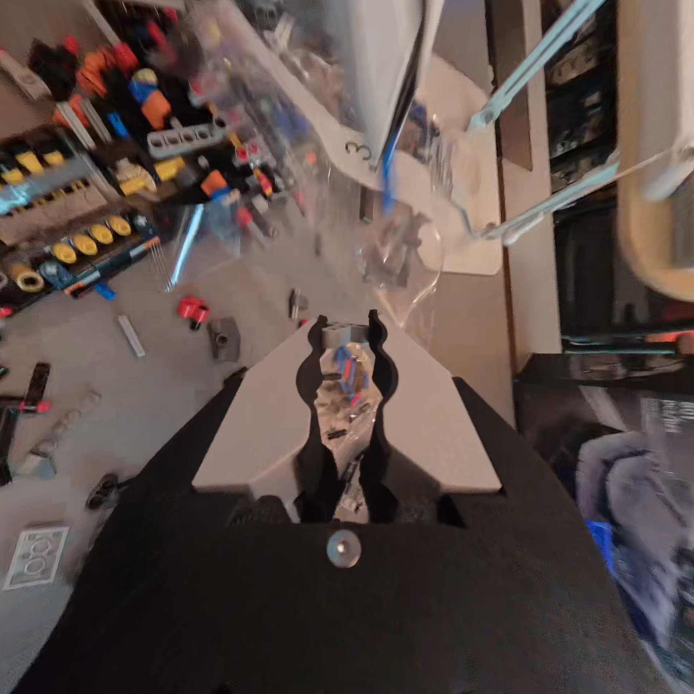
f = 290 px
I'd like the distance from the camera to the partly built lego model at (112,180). 147 mm
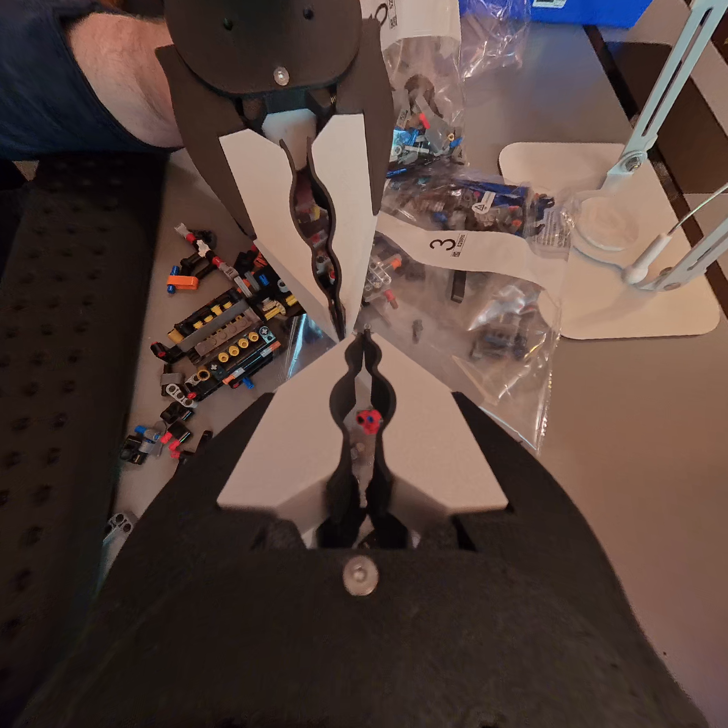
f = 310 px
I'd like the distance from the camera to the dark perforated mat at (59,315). 215 mm
